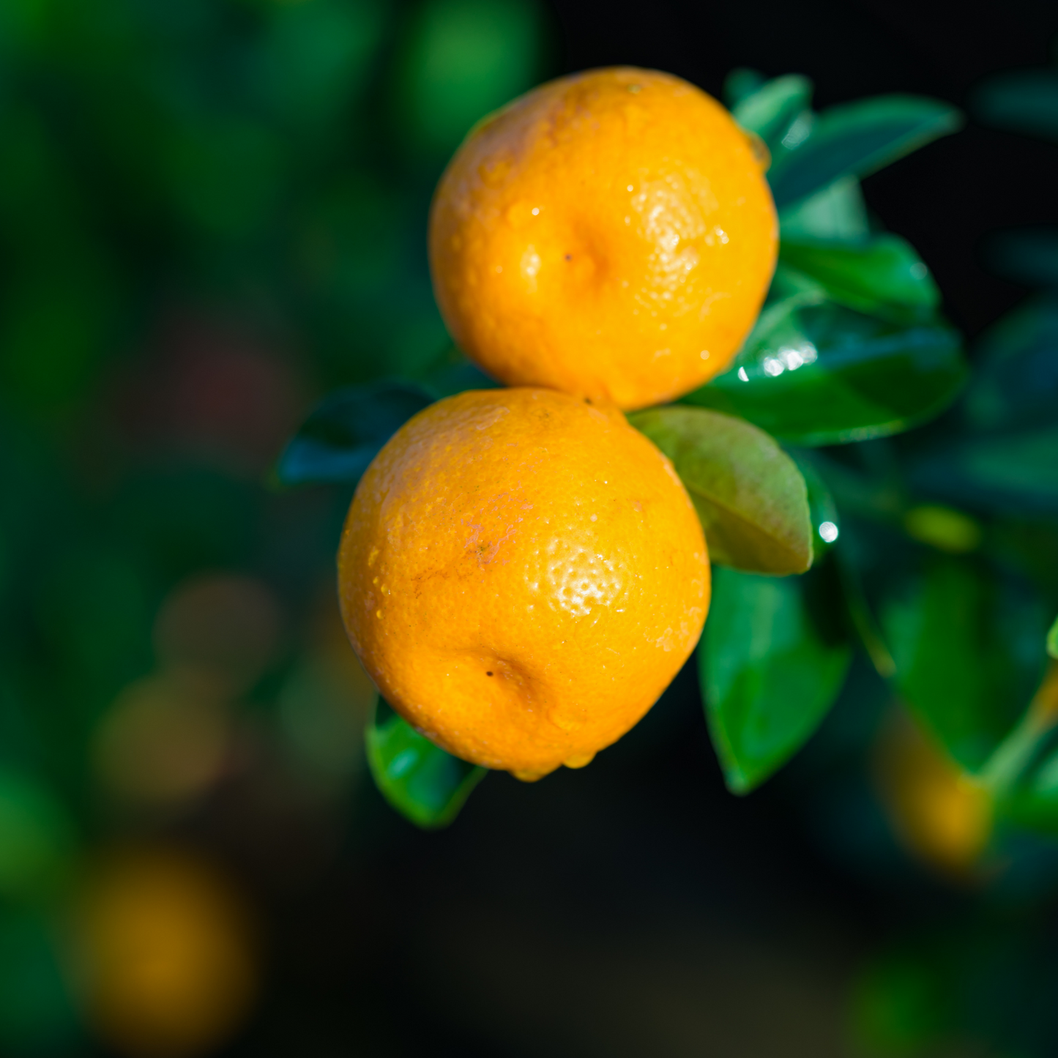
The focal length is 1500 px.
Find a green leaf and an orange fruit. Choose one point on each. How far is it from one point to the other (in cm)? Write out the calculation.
Green leaf: pixel (838, 375), depth ≈ 19.8 cm
Orange fruit: pixel (523, 575), depth ≈ 15.3 cm
Gap in the image plane ≈ 4.8 cm
Depth gap = 19.8 − 15.3 = 4.5 cm
Total distance = √(gap in the image plane² + depth gap²) = √(4.8² + 4.5²) = 6.6 cm
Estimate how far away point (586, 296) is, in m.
0.170
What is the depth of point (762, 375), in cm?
19.6
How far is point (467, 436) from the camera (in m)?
0.161
